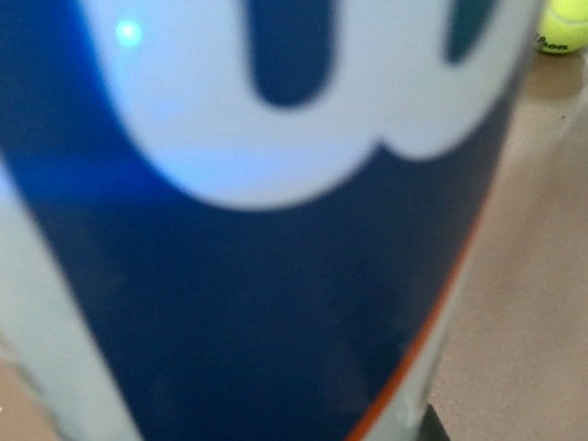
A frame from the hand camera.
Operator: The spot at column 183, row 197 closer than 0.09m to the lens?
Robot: yes
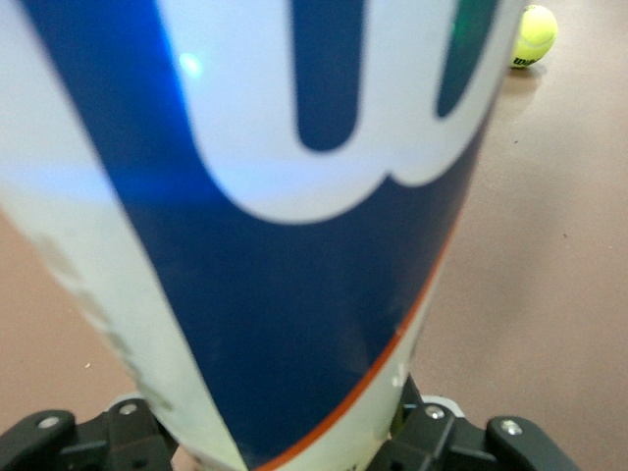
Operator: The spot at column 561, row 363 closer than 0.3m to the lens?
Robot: yes
